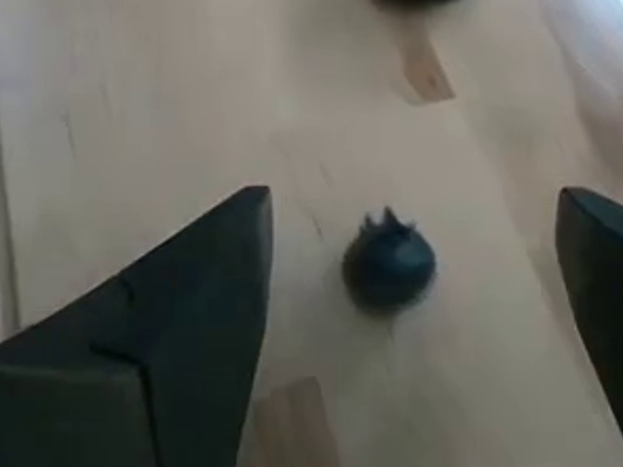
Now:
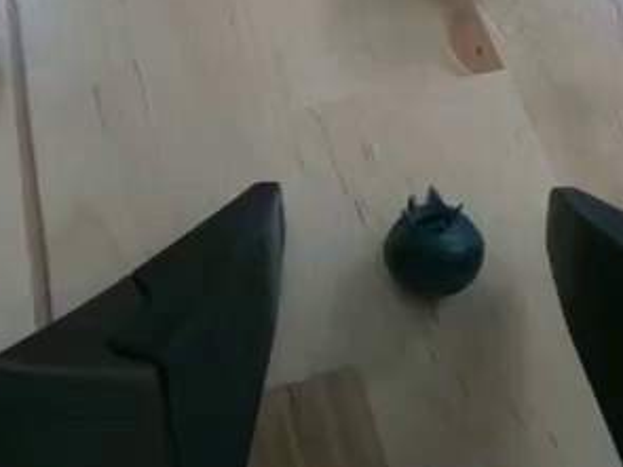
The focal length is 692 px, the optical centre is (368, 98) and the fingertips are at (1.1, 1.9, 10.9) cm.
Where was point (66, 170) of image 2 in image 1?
[35, 189]
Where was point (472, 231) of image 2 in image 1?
[425, 247]
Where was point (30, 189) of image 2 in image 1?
out of view
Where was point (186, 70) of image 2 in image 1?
[153, 96]
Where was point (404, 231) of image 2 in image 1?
[362, 247]
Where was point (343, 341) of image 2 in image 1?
[302, 354]
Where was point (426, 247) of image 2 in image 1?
[383, 263]
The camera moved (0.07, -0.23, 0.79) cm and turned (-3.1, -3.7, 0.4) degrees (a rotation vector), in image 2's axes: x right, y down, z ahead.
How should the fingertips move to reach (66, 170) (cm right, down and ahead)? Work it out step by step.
In image 1: (35, 189)
Lens distortion: small
Corrected for the turn = (35, 189) rotated by (3.1, 3.7, -0.4) degrees = (91, 151)
Disparity in x = 91 − 66 = 25 px
Pixels from centre = 91 − 368 = -277 px
Depth = (focal length × move right − pixels from centre × move ahead) ÷ disparity = (692 × 0.07 − (-277) × 0.79) ÷ 25 = (48.44 − (-218.83)) ÷ 25 = 267.27 ÷ 25 = 10.7 cm
Right of the camera = (x − centre x) × depth ÷ focal length = (66 − 368) × 10.7 ÷ 692 = -4.7 cm
Down from the camera = (y − centre y) × depth ÷ focal length = (170 − 98) × 10.7 ÷ 692 = 1.1 cm
From the fingertips = (right, down, depth) − fingertips = (-4.7, 1.1, 10.7) − (1.1, 1.9, 10.9) = (-5.8, -0.8, -0.2) cm
Between the fingers? no
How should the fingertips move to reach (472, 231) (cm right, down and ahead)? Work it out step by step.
In image 1: (425, 247)
Lens distortion: small
Corrected for the turn = (425, 247) rotated by (3.1, 3.7, -0.4) degrees = (470, 209)
Disparity in y = 209 − 231 = -22 px
Pixels from centre = 209 − 98 = 111 px
Depth = (focal length × move down − pixels from centre × move ahead) ÷ disparity = (692 × (-0.23) − 111 × 0.79) ÷ (-22) = (-159.16 − 87.69) ÷ (-22) = -246.85 ÷ (-22) = 11.2 cm
Right of the camera = (x − centre x) × depth ÷ focal length = (472 − 368) × 11.2 ÷ 692 = 1.7 cm
Down from the camera = (y − centre y) × depth ÷ focal length = (231 − 98) × 11.2 ÷ 692 = 2.2 cm
From the fingertips = (right, down, depth) − fingertips = (1.7, 2.2, 11.2) − (1.1, 1.9, 10.9) = (0.6, 0.3, 0.3) cm
Between the fingers? yes
